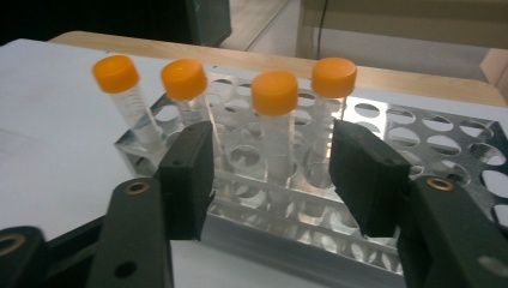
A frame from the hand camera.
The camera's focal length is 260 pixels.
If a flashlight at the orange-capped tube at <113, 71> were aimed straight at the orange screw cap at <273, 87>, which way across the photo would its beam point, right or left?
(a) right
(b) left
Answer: a
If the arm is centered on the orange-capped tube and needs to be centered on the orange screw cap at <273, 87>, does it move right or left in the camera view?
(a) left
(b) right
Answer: b
